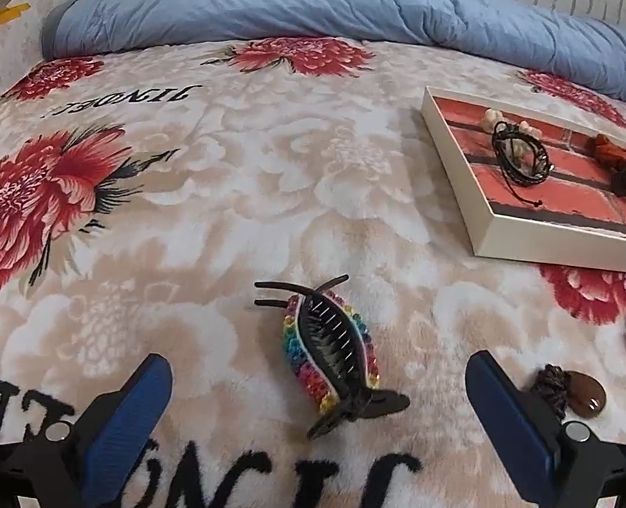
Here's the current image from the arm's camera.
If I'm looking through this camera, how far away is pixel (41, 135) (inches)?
14 inches.
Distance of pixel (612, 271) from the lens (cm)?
22 centimeters.
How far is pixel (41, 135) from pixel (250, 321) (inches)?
17 inches.
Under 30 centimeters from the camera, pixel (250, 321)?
Yes.
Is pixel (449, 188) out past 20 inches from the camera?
No.
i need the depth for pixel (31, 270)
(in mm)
202 millimeters.
